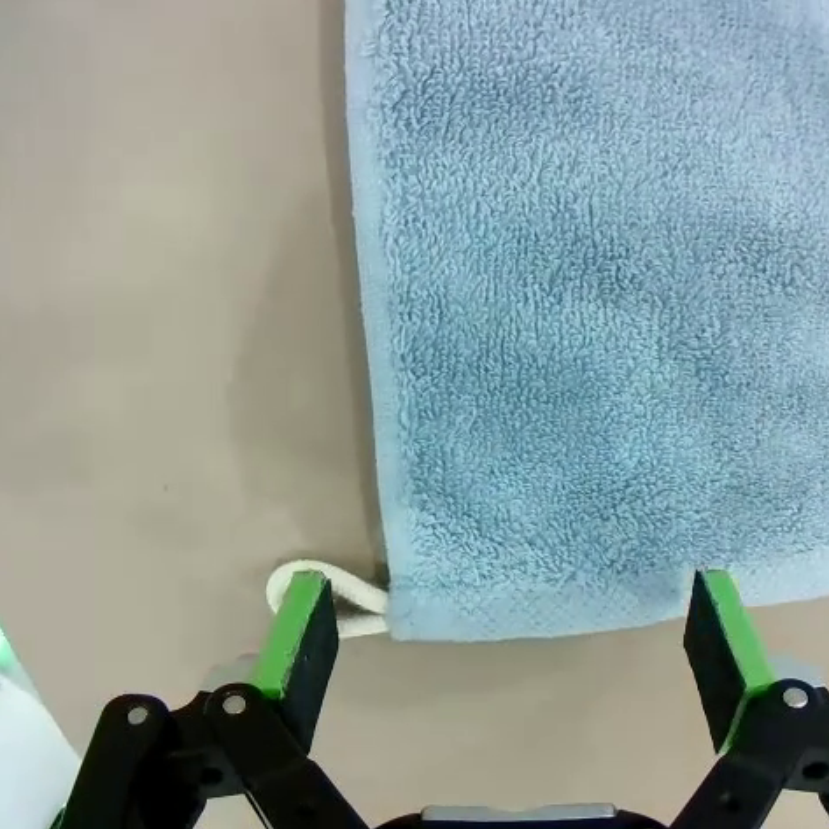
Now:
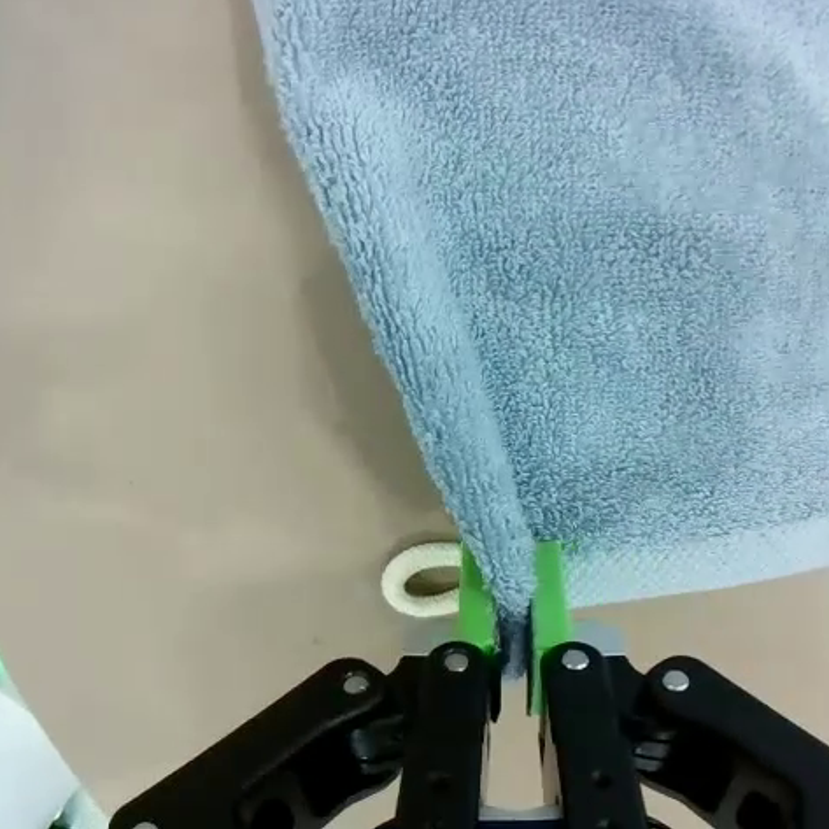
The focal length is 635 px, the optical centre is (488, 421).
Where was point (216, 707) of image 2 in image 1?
hidden
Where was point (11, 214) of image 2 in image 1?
[59, 194]
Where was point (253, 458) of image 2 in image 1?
[316, 463]
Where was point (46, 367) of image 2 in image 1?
[92, 359]
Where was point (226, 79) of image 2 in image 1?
[308, 62]
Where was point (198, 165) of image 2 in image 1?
[274, 152]
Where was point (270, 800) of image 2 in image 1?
on the gripper
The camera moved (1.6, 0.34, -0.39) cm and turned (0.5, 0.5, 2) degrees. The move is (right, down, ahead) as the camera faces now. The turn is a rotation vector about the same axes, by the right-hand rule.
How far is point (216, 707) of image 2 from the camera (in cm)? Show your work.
Match in image 1: hidden, so can't triangulate
Depth ≈ 17.3 cm
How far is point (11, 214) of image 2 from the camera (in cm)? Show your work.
Match in image 1: (59, 194)
Lens distortion: too large to triangulate
Depth ≈ 11.5 cm
